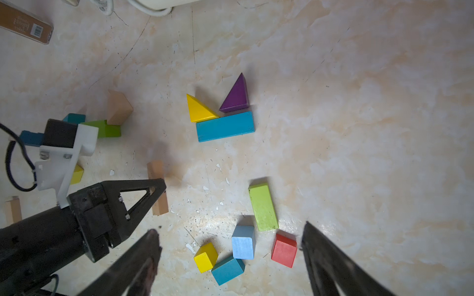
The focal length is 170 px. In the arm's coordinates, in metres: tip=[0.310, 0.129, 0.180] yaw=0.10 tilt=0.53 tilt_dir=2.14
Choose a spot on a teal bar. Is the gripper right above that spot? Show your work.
Teal bar: pixel (236, 124)
Going straight down, the gripper lands at: (261, 179)
Gap right in the picture: about -0.036 m
Gap up in the picture: about 0.078 m
Picture right, in the arm's axes = (cos(yaw), sin(yaw)) = (cos(0.10), sin(0.10)) = (0.995, 0.100)
Picture up, in the arm's axes = (-sin(yaw), cos(yaw)) = (-0.100, 0.995)
Move = gap right * picture right + gap up * picture up = -0.036 * (0.995, 0.100) + 0.078 * (-0.100, 0.995) = (-0.044, 0.074) m
New position = tip + move = (0.310, 0.129) + (-0.044, 0.074) = (0.266, 0.203) m
Distance to move = sqrt((-0.044)^2 + 0.074^2) = 0.086 m
Lined up (within 0.02 m)? 0.086 >= 0.02, so no
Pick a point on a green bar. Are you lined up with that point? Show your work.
Green bar: pixel (259, 191)
Going straight down, the gripper lands at: (261, 179)
Gap right in the picture: about -0.001 m
Gap up in the picture: about -0.014 m
Picture right, in the arm's axes = (cos(yaw), sin(yaw)) = (cos(0.10), sin(0.10)) = (0.995, 0.100)
Picture up, in the arm's axes = (-sin(yaw), cos(yaw)) = (-0.100, 0.995)
Move = gap right * picture right + gap up * picture up = -0.001 * (0.995, 0.100) + (-0.014) * (-0.100, 0.995) = (0.000, -0.014) m
New position = tip + move = (0.310, 0.129) + (0.000, -0.014) = (0.310, 0.115) m
Distance to move = sqrt(0.000^2 + (-0.014)^2) = 0.014 m
Lined up (within 0.02 m)? 0.014 < 0.02, so yes
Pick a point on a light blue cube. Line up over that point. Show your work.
Light blue cube: pixel (244, 232)
Going straight down, the gripper lands at: (261, 179)
Gap right in the picture: about -0.023 m
Gap up in the picture: about -0.072 m
Picture right, in the arm's axes = (cos(yaw), sin(yaw)) = (cos(0.10), sin(0.10)) = (0.995, 0.100)
Picture up, in the arm's axes = (-sin(yaw), cos(yaw)) = (-0.100, 0.995)
Move = gap right * picture right + gap up * picture up = -0.023 * (0.995, 0.100) + (-0.072) * (-0.100, 0.995) = (-0.016, -0.074) m
New position = tip + move = (0.310, 0.129) + (-0.016, -0.074) = (0.294, 0.055) m
Distance to move = sqrt((-0.016)^2 + (-0.074)^2) = 0.076 m
Already lined up (within 0.02 m)? 0.076 >= 0.02, so no
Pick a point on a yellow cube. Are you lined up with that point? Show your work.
Yellow cube: pixel (206, 255)
Going straight down, the gripper lands at: (261, 179)
Gap right in the picture: about -0.082 m
Gap up in the picture: about -0.110 m
Picture right, in the arm's axes = (cos(yaw), sin(yaw)) = (cos(0.10), sin(0.10)) = (0.995, 0.100)
Picture up, in the arm's axes = (-sin(yaw), cos(yaw)) = (-0.100, 0.995)
Move = gap right * picture right + gap up * picture up = -0.082 * (0.995, 0.100) + (-0.110) * (-0.100, 0.995) = (-0.071, -0.118) m
New position = tip + move = (0.310, 0.129) + (-0.071, -0.118) = (0.239, 0.011) m
Distance to move = sqrt((-0.071)^2 + (-0.118)^2) = 0.138 m
Lined up (within 0.02 m)? 0.138 >= 0.02, so no
